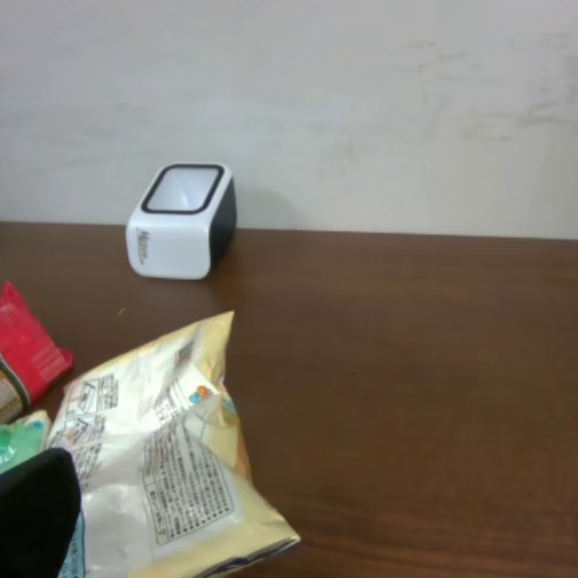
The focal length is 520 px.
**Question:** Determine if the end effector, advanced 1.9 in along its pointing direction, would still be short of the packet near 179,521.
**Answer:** yes

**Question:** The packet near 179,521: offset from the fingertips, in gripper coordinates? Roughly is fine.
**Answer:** 7 cm left, 12 cm down and 9 cm forward

